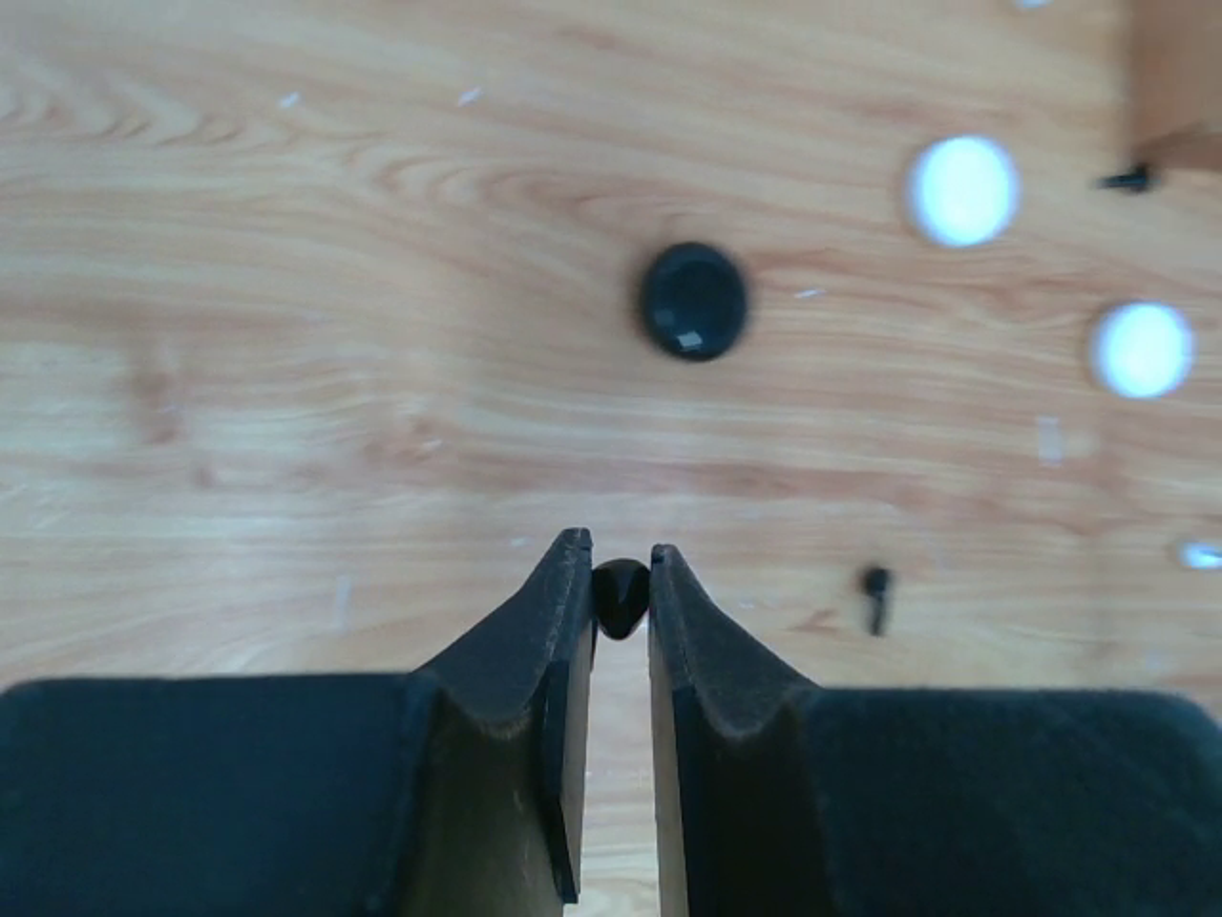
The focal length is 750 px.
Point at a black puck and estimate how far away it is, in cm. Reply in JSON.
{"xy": [694, 291], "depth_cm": 29.9}
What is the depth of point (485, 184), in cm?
29.0
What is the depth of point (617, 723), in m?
0.315
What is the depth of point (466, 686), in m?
0.077
